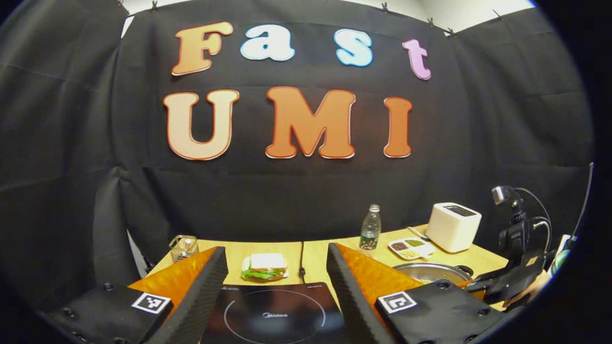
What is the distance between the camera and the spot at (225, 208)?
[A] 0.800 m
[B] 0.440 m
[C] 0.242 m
A
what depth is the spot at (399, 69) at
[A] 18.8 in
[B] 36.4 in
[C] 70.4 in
B
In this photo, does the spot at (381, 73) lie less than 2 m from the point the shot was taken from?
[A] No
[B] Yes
B
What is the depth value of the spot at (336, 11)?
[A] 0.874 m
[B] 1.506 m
A
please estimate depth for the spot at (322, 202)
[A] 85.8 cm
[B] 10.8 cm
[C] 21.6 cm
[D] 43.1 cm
A
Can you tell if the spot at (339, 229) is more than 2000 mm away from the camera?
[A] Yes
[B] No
B
